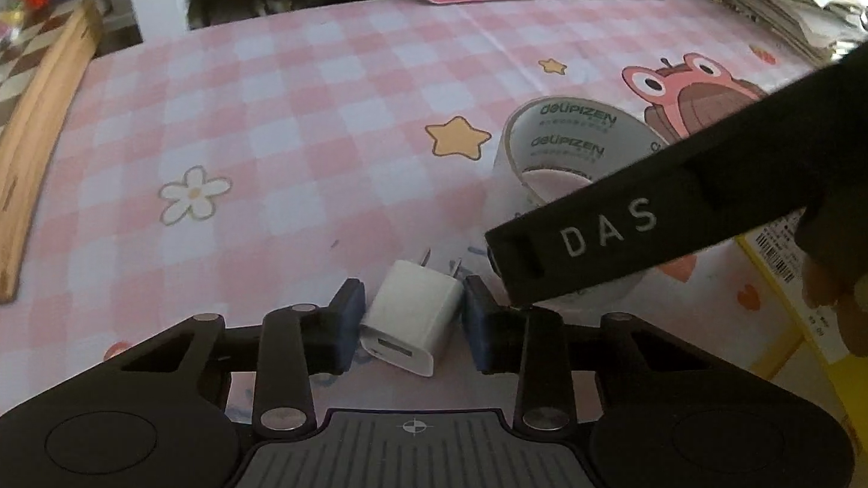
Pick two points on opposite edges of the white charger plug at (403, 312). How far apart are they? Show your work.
Physical size ≈ 2.6 cm
Endpoints: (373, 300), (451, 332)
Apparent size = sqrt((451 - 373)^2 + (332 - 300)^2) = 84 px
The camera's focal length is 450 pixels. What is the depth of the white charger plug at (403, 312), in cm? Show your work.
Depth = focal length * physical size / apparent size = 450 * 2.6 / 84 = 13.9 cm
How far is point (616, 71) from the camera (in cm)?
30.5
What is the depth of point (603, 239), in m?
0.08
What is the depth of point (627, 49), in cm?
33.2
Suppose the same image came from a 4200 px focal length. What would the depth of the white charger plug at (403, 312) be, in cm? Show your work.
Depth = focal length * physical size / apparent size = 4200 * 2.6 / 84 = 130.0 cm
